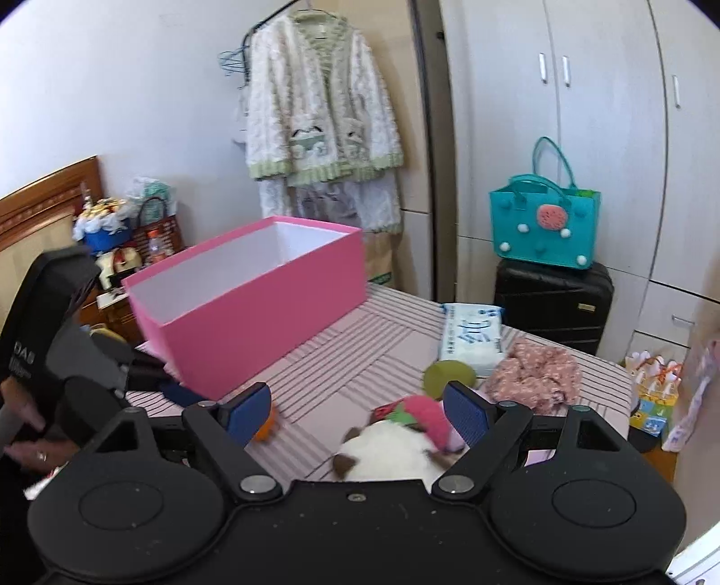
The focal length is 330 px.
Which lies at the greater depth: pixel x=362, y=138 or pixel x=314, y=318?
A: pixel x=362, y=138
B: pixel x=314, y=318
=> A: pixel x=362, y=138
Which lies at the greater depth: pixel x=344, y=403 or pixel x=597, y=239?
A: pixel x=597, y=239
B: pixel x=344, y=403
=> A: pixel x=597, y=239
Which lies at the greater depth: pixel x=348, y=90 or pixel x=190, y=133?
A: pixel x=348, y=90
B: pixel x=190, y=133
=> B: pixel x=190, y=133
the depth at pixel x=465, y=272?
A: 1188 millimeters
B: 658 millimeters
=> A: 1188 millimeters
What is the Euclidean distance between pixel x=465, y=272 and pixel x=314, y=318?
A: 249 millimeters
B: 474 millimeters
C: 904 millimeters
=> C: 904 millimeters
I'd like to know the distance between pixel x=344, y=403 and pixel x=362, y=138.
A: 5019 millimeters
B: 2312 millimeters
C: 1065 millimeters
D: 491 millimeters
=> C: 1065 millimeters
How distant is pixel x=597, y=239 from pixel x=190, y=133?
A: 1675 millimeters
B: 904 millimeters
=> A: 1675 millimeters
